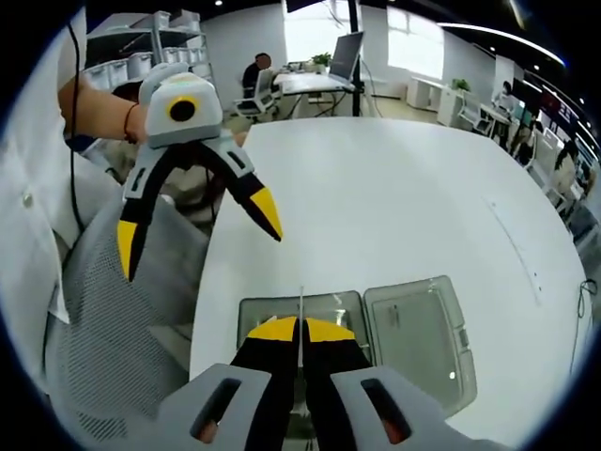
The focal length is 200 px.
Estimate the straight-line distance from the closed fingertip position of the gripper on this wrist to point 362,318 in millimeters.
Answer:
70

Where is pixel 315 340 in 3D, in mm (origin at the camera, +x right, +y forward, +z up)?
(7, 81, -50)

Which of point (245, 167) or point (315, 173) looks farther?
point (315, 173)

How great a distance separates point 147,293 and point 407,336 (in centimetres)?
29.7

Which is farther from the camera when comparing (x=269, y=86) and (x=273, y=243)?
(x=269, y=86)

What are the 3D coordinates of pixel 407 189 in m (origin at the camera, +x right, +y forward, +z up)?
(0.201, 0.335, 0.078)

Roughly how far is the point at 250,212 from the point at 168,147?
4.25 inches

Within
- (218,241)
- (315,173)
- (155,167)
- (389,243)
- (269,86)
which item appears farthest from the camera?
(269,86)

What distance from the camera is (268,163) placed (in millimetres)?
423

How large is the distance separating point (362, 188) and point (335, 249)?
0.471 ft

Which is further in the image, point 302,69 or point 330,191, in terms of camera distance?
point 302,69

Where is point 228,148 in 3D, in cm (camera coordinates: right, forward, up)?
(-7.4, 18.0, 8.2)

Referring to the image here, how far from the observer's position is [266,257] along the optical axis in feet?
0.861

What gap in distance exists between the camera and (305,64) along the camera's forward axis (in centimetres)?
227.2

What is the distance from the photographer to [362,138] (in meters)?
0.485

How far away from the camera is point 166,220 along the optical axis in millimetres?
232

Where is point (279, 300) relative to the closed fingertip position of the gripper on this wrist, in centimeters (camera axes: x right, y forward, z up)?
(-2.5, 5.2, -0.4)

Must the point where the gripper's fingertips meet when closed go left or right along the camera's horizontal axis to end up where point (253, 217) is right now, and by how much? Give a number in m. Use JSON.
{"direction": "left", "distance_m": 0.049}

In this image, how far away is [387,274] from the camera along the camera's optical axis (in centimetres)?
23.0

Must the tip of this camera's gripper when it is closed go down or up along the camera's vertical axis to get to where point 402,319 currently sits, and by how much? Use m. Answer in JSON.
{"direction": "down", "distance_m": 0.029}

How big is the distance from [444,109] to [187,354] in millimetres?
4140

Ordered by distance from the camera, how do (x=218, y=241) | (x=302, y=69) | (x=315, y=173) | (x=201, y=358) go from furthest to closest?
(x=302, y=69) > (x=315, y=173) > (x=218, y=241) > (x=201, y=358)

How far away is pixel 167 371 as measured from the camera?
153 millimetres

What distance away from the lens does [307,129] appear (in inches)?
21.53

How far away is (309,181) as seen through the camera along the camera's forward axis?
0.365 m

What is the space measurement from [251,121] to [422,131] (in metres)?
2.492

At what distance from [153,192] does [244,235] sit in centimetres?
16.2
